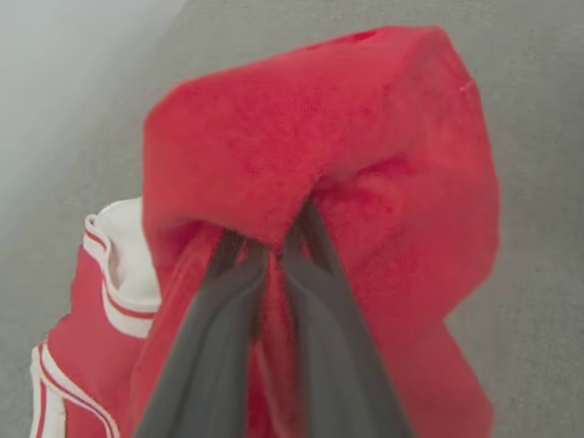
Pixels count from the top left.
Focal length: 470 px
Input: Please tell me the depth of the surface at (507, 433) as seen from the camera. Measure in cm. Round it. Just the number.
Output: 24
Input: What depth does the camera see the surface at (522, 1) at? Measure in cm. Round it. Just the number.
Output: 40
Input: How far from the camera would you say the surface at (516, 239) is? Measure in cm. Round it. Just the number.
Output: 29
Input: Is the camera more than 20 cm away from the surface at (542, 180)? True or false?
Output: true
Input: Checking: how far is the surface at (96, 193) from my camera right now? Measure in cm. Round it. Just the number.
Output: 36
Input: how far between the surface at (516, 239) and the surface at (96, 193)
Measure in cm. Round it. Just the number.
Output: 30
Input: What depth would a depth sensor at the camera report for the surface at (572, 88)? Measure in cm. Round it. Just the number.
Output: 34
